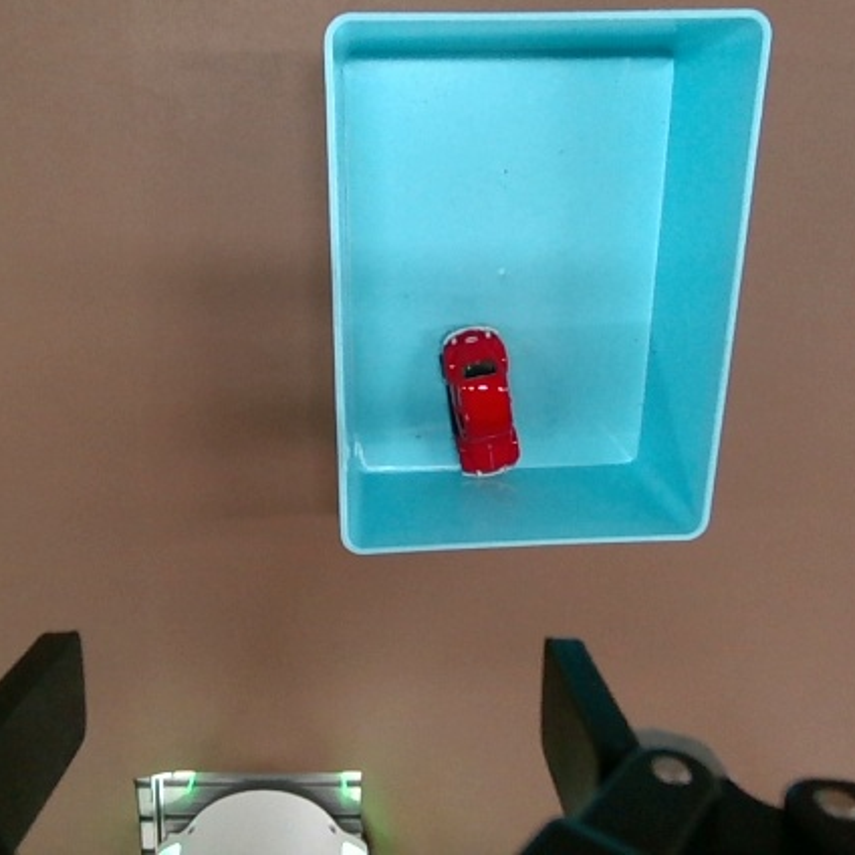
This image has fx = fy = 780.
Prompt: 2 cm of clearance, enough for the car?
A) No B) Yes
Response: A

Prompt: i need the depth for the car
A) 81.8 cm B) 54.2 cm C) 123.5 cm D) 35.9 cm
Response: B

Prompt: how long is the car actually, not in the image
A) 21.5 cm B) 10.7 cm
Response: B

